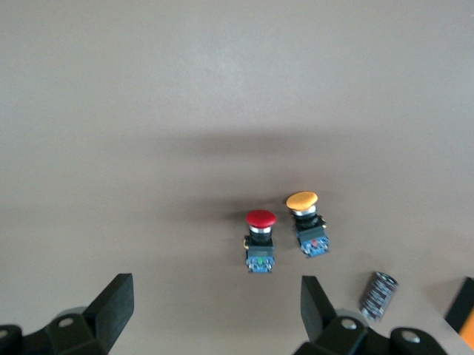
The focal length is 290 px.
Input: Wedging a spacer between the red button seen at 261,241 and the small dark cylinder seen at 378,293, should it be placed just right or left of the red button seen at 261,241 in the image?
Output: right
Input: Which way, right or left in the camera view, would the red button seen at 261,241 need to slide to close the horizontal gap with the small dark cylinder seen at 378,293?
Output: right
Input: If the image is covered over from the top downward, is the small dark cylinder seen at 378,293 hidden before the yellow button seen at 307,222?
Output: no
